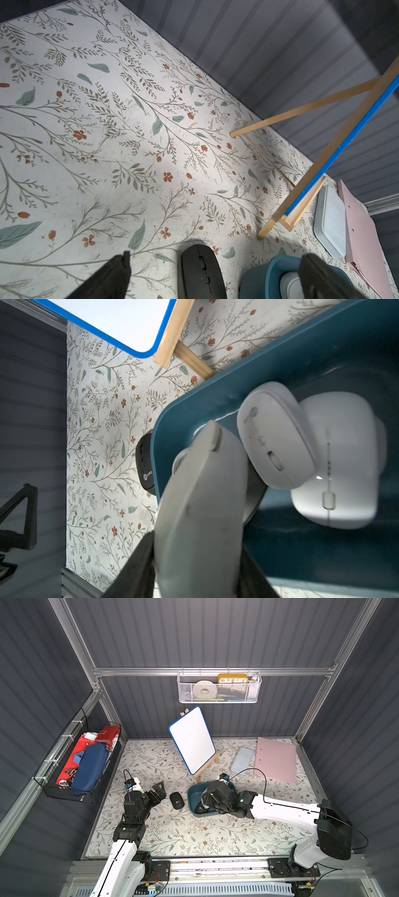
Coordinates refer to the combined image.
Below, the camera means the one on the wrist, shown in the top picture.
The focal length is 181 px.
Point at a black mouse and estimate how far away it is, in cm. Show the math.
Position in the image: (201, 281)
Edges: (178, 284), (224, 282)
Apparent size = √((224 - 178)² + (284 - 282)²) = 46 px
Real size ≈ 6.0 cm
Distance from the camera = focal length × real size / apparent size = 181 × 6.0 / 46 = 23.6 cm
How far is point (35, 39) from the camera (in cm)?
26.1
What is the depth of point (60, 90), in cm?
25.1
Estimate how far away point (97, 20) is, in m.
0.350
